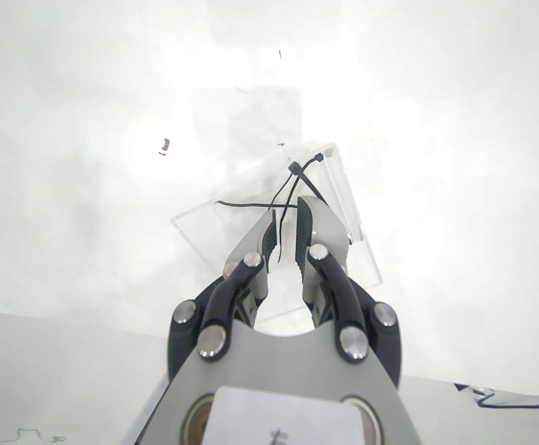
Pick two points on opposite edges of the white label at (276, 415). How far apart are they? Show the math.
Real size ≈ 3.5 cm
Opposite edges: (209, 415), (360, 415)
Size in pixels = 360 − 209 = 151 px
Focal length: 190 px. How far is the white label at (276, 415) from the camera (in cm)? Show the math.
Distance = focal length × real size / size in pixels = 190 × 3.5 / 151 = 4.4 cm
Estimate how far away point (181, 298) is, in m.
0.188
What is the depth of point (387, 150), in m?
0.126
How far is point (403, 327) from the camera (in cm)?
20.5
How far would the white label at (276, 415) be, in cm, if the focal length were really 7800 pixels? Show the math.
Distance = focal length × real size / size in pixels = 7800 × 3.5 / 151 = 180.8 cm
